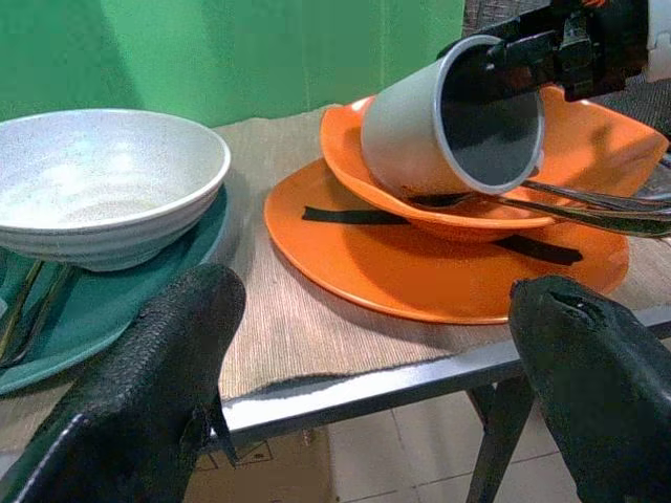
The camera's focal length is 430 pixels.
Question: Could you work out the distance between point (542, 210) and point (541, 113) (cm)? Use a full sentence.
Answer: The direct distance between point (542, 210) and point (541, 113) works out to 6.7 centimetres.

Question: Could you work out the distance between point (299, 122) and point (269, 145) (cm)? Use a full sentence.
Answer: The direct distance between point (299, 122) and point (269, 145) works out to 5.2 centimetres.

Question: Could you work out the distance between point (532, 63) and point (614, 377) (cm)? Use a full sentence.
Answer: The direct distance between point (532, 63) and point (614, 377) works out to 18.9 centimetres.

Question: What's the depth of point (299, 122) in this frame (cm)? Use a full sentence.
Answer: Point (299, 122) has a depth from the camera of 43.9 centimetres.

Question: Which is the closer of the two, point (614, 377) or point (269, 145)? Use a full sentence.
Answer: Looking at point (614, 377) and point (269, 145), the camera sits closer to point (614, 377).

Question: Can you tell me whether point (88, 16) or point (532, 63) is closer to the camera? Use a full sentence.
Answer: Of point (532, 63) and point (88, 16), the one nearer the lens is point (532, 63).

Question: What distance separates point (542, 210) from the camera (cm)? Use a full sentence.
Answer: Seen from the camera, point (542, 210) lies at a depth of 21.3 centimetres.

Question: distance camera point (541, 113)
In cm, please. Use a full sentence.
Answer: The z-distance from the camera to point (541, 113) is 24.3 centimetres.

